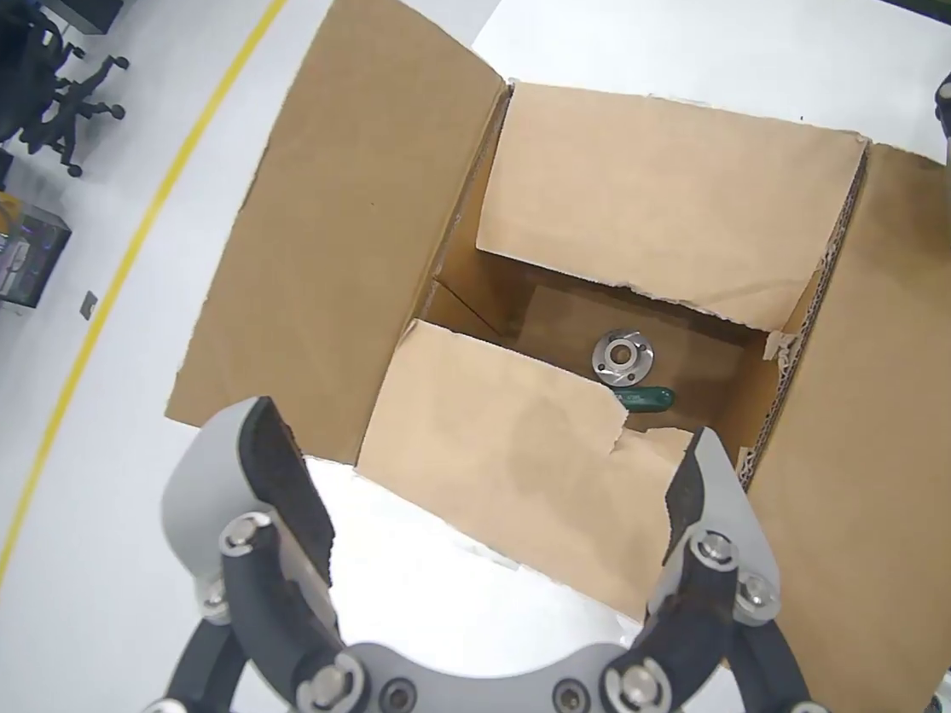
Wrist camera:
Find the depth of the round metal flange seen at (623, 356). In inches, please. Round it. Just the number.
16
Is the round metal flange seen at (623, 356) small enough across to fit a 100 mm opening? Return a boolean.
True
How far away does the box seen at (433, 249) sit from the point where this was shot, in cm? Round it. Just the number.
29
